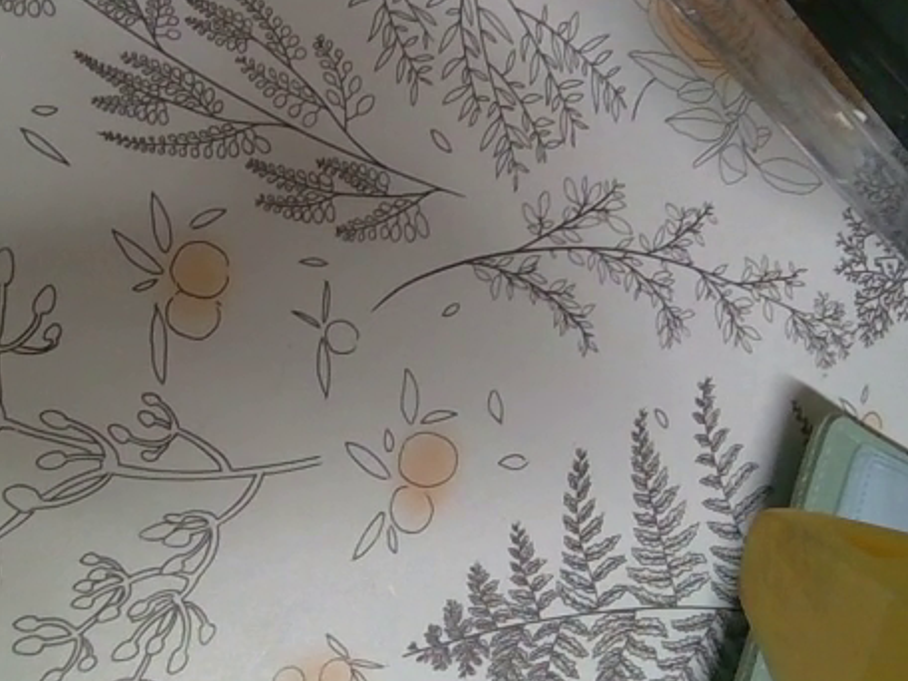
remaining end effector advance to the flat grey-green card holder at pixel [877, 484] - 0.079 meters.
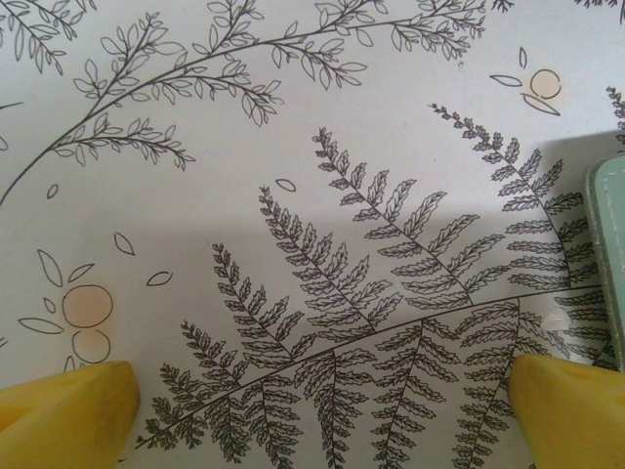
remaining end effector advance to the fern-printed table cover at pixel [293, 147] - 0.024 meters.
